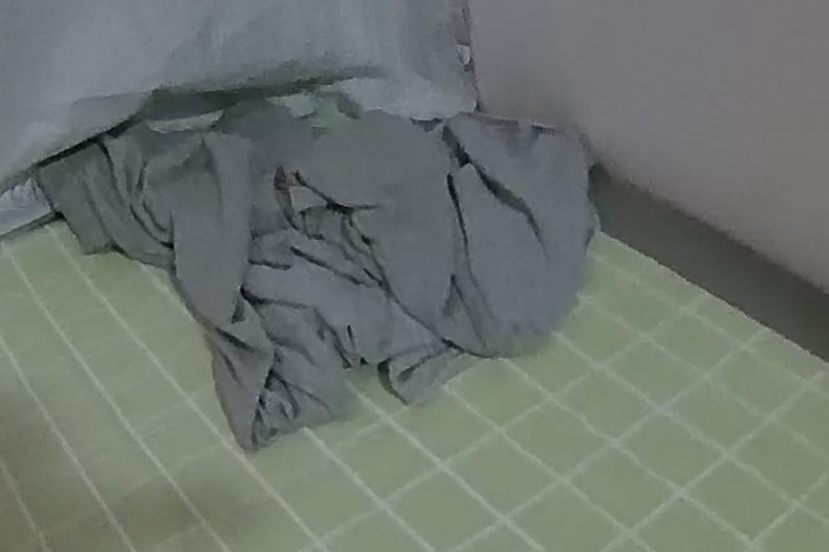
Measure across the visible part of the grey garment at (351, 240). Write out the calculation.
Physical size ~ 30.0 cm
Edge pixels: (179, 291), (588, 171)
Apparent size = sqrt((588 - 179)**2 + (291 - 171)**2) = 426 px
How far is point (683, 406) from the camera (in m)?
0.503
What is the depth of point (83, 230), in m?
0.676
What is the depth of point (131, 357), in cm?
57.2
